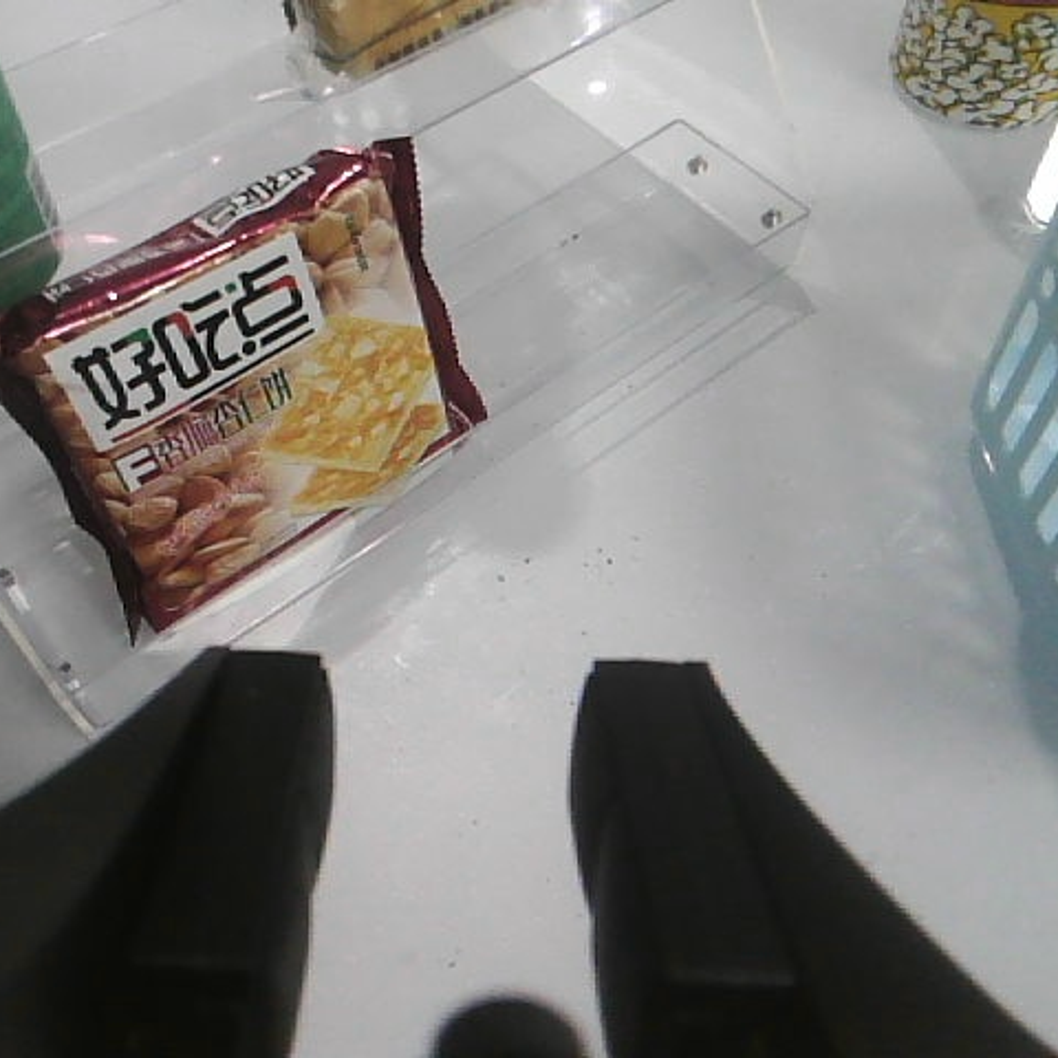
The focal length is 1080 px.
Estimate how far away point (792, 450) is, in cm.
42.6
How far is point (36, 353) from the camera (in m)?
0.292
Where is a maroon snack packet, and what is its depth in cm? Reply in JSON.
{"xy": [245, 380], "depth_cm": 33.0}
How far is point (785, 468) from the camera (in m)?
0.422
